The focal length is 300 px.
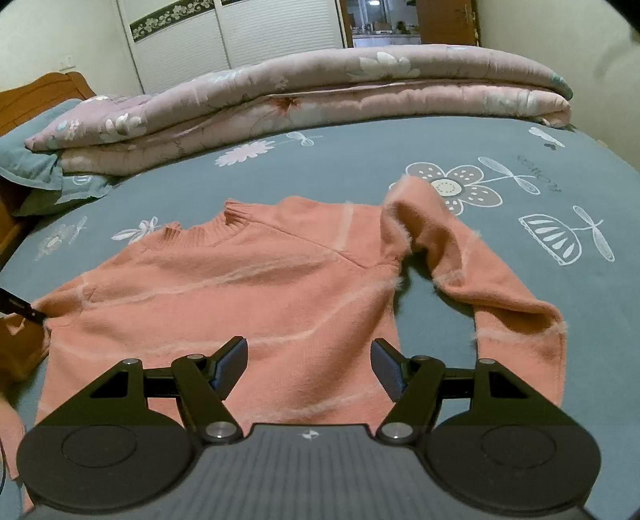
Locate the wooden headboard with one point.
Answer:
(44, 90)

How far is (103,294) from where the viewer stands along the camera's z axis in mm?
336

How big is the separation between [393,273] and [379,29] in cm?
514.3

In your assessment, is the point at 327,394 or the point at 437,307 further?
the point at 437,307

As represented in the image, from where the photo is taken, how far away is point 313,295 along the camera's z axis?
0.935 feet

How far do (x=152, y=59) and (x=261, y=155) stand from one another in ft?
6.677

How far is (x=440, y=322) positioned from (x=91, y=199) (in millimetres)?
942

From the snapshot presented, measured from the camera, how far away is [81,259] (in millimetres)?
464

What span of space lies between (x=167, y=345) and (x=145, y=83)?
8.035 ft

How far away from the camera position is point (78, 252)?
0.488 metres

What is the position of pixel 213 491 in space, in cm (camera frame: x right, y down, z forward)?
(-1.7, 3.7, 3.8)

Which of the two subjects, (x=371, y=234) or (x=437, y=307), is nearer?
(x=437, y=307)

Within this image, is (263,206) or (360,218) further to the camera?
(263,206)

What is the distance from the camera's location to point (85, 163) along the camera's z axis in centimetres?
67.1

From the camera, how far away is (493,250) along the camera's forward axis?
30.2cm

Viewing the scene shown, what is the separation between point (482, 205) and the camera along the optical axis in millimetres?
366

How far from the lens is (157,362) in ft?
0.857

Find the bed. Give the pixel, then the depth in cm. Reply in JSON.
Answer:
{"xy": [340, 168], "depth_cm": 49.9}

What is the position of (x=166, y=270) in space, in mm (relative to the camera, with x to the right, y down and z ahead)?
(-194, -6, 360)
